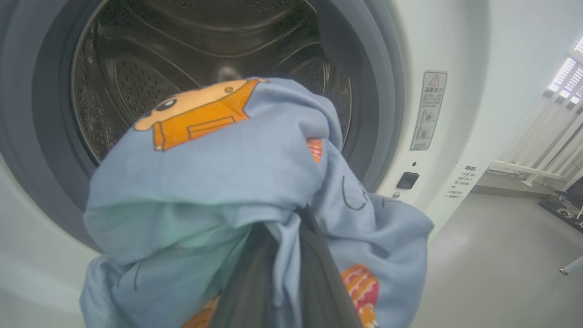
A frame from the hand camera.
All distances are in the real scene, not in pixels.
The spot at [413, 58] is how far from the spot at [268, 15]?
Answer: 29.0 centimetres
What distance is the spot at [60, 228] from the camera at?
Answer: 18.5 centimetres
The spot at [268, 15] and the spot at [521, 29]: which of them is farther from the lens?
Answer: The spot at [268, 15]
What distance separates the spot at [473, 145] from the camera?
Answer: 22.5 centimetres
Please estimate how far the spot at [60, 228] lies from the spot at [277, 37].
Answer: 39.7 centimetres
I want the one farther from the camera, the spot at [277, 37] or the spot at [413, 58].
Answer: The spot at [277, 37]
